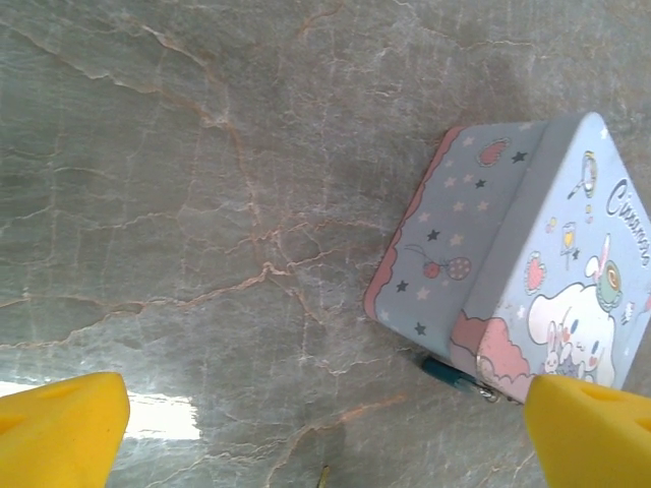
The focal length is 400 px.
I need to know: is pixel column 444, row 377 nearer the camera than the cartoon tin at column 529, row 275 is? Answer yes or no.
No.
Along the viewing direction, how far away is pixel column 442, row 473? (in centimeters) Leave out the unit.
29.4
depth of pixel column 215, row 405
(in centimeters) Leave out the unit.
17.9
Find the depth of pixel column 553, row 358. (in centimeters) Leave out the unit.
19.4
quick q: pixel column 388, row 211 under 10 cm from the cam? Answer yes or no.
No.
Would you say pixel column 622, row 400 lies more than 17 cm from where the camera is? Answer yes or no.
No.
